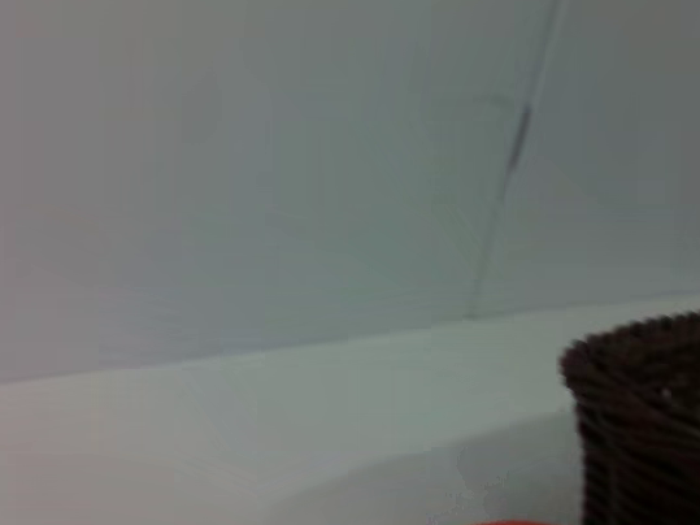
The depth of the pale panelled wall at (257, 150) is 47.8 cm.
The camera is separated from the basket at (675, 448) by 29.9 cm.
Of the two, the spot at pixel (572, 27) and the spot at pixel (394, 517), the farther is the spot at pixel (572, 27).
The vector from the pale panelled wall at (257, 150) to the basket at (675, 448) has a length of 28.7 cm.
The spot at pixel (244, 12) appears at a camera distance of 43.8 cm.
Checking the spot at pixel (508, 333) against the spot at pixel (7, 18), the one with less depth is the spot at pixel (7, 18).
The spot at pixel (453, 354) sits 59.7 cm from the camera.
The z-distance from the camera to the spot at pixel (477, 47) is 52.7 cm.
